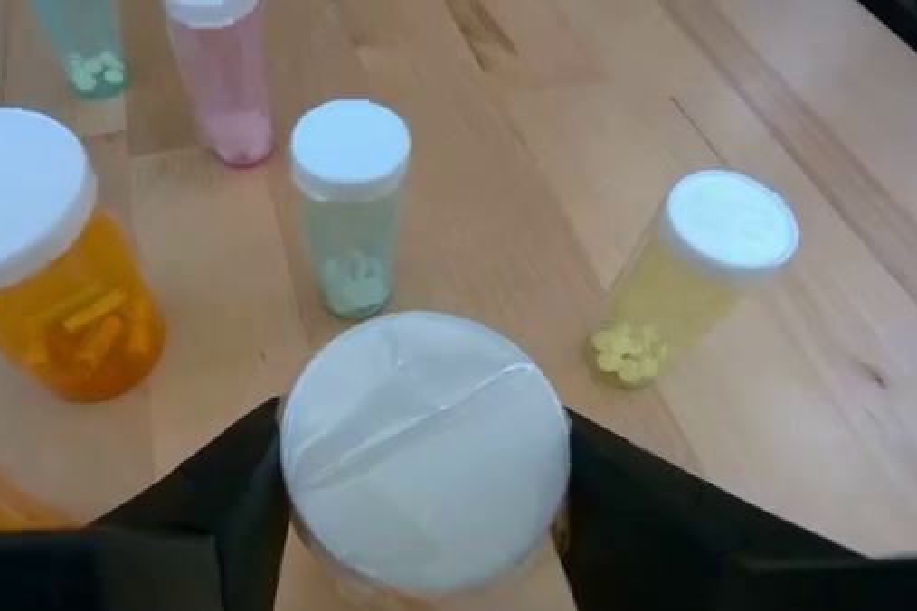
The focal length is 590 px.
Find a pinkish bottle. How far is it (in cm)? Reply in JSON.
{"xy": [214, 26], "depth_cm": 16.2}
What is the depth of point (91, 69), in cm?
22.0
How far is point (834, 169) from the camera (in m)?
0.217
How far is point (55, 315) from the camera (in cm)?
13.0
